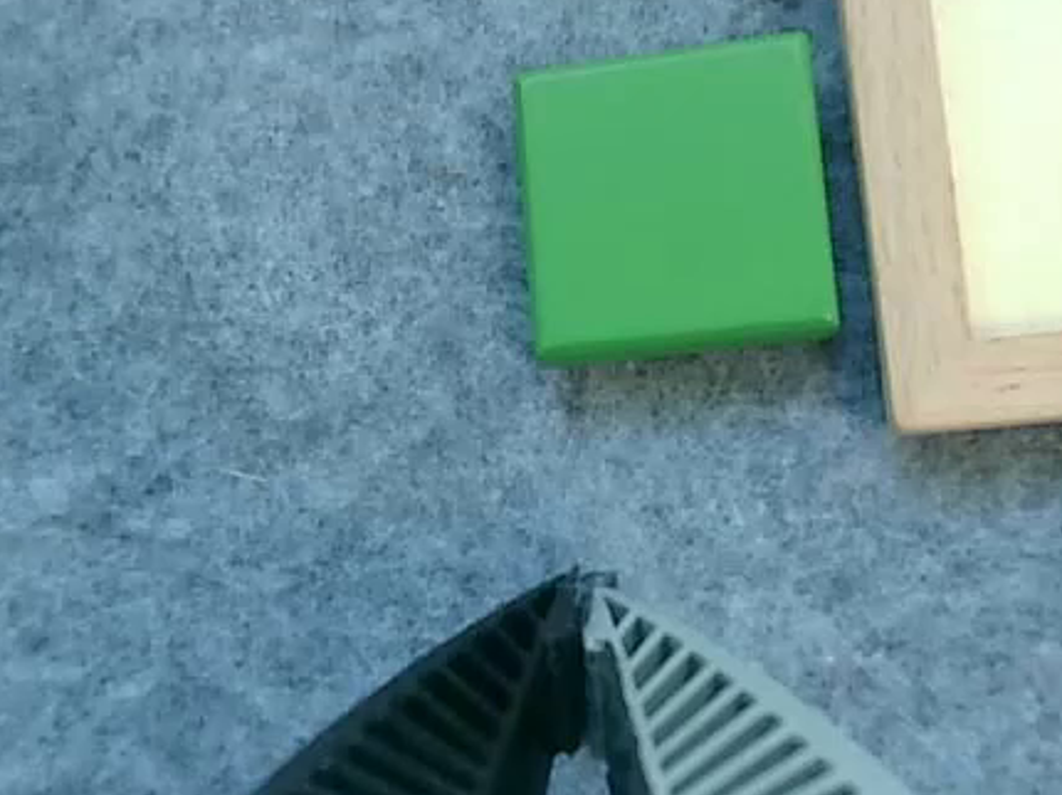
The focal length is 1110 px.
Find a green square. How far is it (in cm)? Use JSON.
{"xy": [675, 193], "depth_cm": 12.4}
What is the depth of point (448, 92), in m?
0.138
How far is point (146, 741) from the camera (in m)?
0.136
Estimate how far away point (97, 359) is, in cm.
14.1
